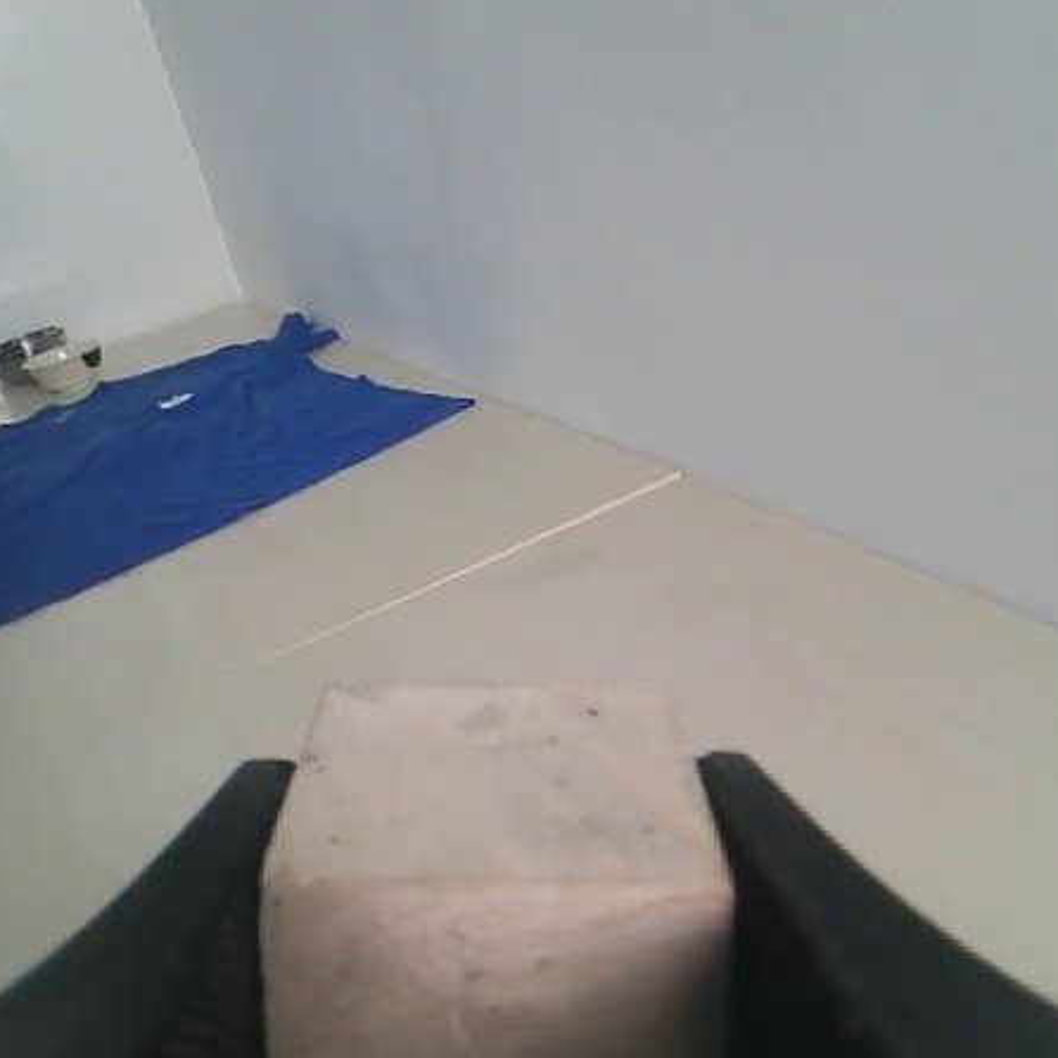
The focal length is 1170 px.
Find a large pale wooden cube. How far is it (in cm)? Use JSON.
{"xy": [496, 890], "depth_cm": 8.8}
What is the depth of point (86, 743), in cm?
82.1
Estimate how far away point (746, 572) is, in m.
0.815
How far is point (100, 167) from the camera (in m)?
2.088
